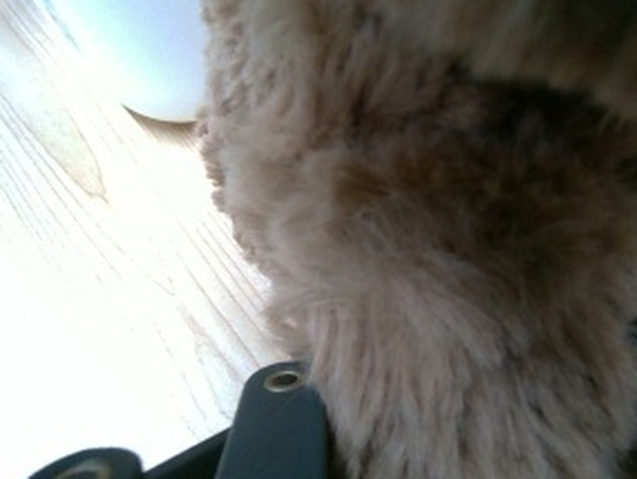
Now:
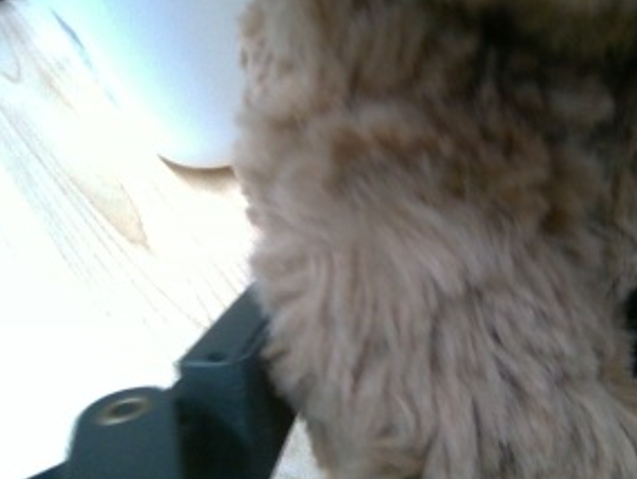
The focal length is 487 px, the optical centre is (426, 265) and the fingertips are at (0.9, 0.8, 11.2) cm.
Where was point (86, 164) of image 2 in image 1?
[43, 110]
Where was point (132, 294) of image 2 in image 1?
[87, 249]
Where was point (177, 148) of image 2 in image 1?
[144, 100]
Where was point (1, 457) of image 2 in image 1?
out of view
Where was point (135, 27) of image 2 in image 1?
out of view
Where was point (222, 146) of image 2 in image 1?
[191, 98]
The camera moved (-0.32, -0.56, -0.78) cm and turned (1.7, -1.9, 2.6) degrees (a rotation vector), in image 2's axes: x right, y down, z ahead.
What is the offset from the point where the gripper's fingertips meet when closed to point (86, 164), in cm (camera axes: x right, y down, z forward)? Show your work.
Same point in image 1: (43, 110)
Lens distortion: small
Without the rotation = (43, 110) rotated by (-1.7, 1.9, -2.6) degrees = (65, 146)
Disparity in x = 65 - 86 = -21 px
Pixels from centre = 65 - 426 = -361 px
Depth = (focal length * move right - pixels from centre * move ahead) / disparity = (487 * (-0.32) - (-361) * (-0.78)) / (-21) = (-155.84 - 281.58) / (-21) = -437.42 / (-21) = 20.8 cm
Right of the camera ~ -14.7 cm
Down from the camera ~ -4.4 cm
Offset = (right, down, depth) - fingertips = (-14.7, -4.4, 20.8) - (0.9, 0.8, 11.2) = (-15.6, -5.2, 9.6) cm
Between the fingers? no
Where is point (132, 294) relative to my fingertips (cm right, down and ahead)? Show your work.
Same point in image 1: (87, 249)
Lens distortion: small
Without the rotation = (87, 249) rotated by (-1.7, 1.9, -2.6) degrees = (110, 278)
Disparity in x = 110 - 132 = -22 px
Pixels from centre = 110 - 426 = -316 px
Depth = (focal length * move right - pixels from centre * move ahead) / disparity = (487 * (-0.32) - (-316) * (-0.78)) / (-22) = (-155.84 - 246.48) / (-22) = -402.32 / (-22) = 18.3 cm
Right of the camera ~ -11.2 cm
Down from the camera ~ 1.1 cm
Offset = (right, down, depth) - fingertips = (-11.2, 1.1, 18.3) - (0.9, 0.8, 11.2) = (-12.1, 0.3, 7.1) cm
Between the fingers? no
